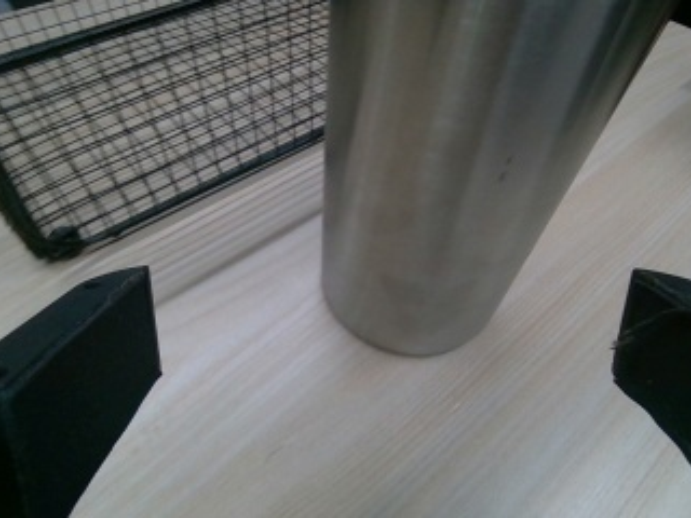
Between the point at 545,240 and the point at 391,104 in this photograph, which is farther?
the point at 545,240

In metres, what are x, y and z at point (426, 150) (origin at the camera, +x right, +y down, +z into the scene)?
(0.023, -0.031, 0.132)

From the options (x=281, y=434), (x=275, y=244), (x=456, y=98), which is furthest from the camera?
(x=275, y=244)

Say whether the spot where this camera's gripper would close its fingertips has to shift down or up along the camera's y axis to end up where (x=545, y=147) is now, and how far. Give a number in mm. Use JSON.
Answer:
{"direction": "up", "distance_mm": 38}

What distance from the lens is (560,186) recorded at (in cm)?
15.0

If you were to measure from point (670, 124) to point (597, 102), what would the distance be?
0.276 metres

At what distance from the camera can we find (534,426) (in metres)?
0.196

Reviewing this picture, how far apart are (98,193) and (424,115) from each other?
0.211 meters

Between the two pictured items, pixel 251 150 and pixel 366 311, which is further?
pixel 251 150

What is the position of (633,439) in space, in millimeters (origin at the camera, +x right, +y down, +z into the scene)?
(121, 75, 195)

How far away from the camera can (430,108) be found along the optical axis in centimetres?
12.3

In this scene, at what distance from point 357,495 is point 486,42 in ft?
0.521

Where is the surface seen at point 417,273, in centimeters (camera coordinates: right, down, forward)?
(2.6, 0.5, 17.0)

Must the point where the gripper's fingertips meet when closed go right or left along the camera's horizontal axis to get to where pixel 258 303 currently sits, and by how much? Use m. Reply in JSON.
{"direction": "left", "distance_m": 0.051}

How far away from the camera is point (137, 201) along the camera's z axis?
251 mm

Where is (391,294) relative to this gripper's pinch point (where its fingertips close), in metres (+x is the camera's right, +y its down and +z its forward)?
(0.009, 0.006, 0.070)

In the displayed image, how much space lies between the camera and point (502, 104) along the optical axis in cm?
11.8

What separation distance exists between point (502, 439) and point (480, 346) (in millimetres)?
42

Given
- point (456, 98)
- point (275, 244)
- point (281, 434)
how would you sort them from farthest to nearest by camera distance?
point (275, 244) → point (281, 434) → point (456, 98)

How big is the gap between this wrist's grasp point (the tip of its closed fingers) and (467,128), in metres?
0.049

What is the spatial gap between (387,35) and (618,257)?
8.03 inches

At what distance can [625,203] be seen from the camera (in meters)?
0.284

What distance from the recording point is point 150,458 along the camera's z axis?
183 mm

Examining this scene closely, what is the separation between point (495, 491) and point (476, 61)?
0.156 m

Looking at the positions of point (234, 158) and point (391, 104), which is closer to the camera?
point (391, 104)

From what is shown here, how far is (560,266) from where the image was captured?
24.9 centimetres

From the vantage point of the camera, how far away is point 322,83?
13.62 inches
